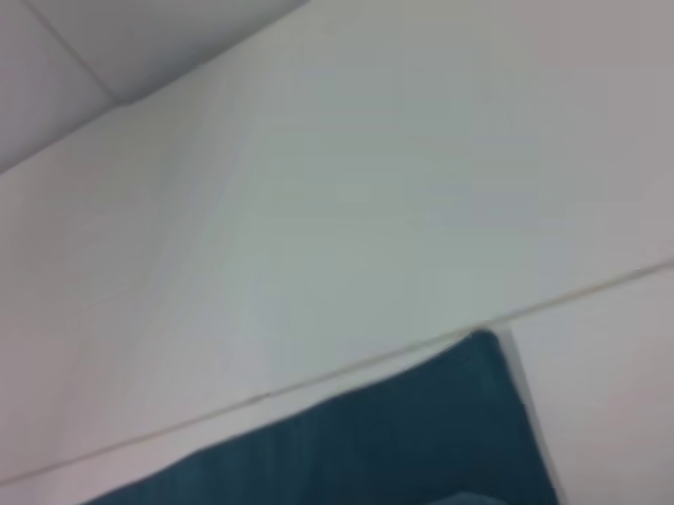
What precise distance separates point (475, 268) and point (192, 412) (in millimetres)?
224

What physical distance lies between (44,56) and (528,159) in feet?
2.474

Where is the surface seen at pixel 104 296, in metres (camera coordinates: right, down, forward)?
(-0.234, 0.041, 0.630)

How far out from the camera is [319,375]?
0.416 m

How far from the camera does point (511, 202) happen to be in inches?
16.81

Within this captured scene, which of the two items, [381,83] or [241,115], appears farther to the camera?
[241,115]

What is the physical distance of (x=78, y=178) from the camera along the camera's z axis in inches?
34.29

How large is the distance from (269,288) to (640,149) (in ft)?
0.917

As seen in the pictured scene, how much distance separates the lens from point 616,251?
0.362 metres

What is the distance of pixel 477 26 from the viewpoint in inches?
23.20

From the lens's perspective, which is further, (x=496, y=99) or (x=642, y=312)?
(x=496, y=99)

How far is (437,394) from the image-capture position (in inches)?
14.10

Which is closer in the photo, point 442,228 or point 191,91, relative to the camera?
point 442,228

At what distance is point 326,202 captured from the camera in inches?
21.13

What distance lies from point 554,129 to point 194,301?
317mm

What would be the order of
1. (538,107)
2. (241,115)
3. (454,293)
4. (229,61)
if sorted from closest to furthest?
(454,293)
(538,107)
(241,115)
(229,61)

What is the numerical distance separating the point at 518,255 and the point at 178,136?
0.522m

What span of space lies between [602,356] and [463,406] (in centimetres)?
7.6

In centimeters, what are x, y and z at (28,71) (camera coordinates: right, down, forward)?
(-45.5, -26.6, 93.1)

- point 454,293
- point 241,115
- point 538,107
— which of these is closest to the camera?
point 454,293

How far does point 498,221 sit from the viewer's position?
0.422 m

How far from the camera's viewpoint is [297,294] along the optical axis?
1.577 ft

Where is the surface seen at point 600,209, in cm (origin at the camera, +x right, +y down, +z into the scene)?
(15.4, -2.7, 38.6)
